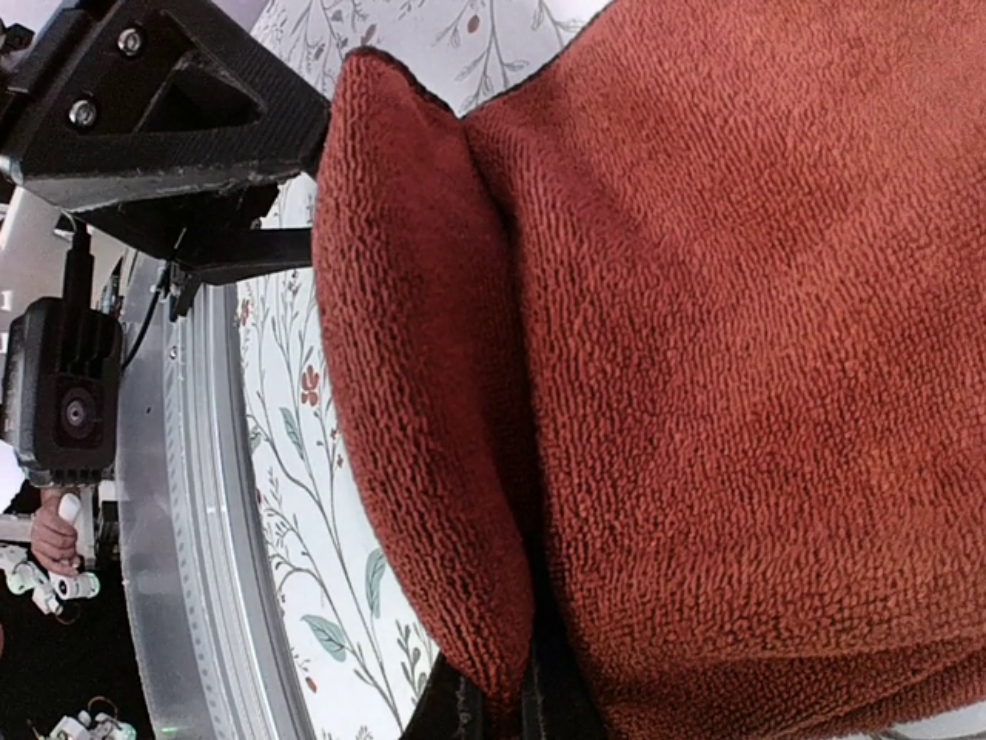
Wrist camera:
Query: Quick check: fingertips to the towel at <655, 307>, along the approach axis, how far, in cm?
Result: 2.1 cm
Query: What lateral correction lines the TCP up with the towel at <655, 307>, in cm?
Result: 2.6 cm to the right
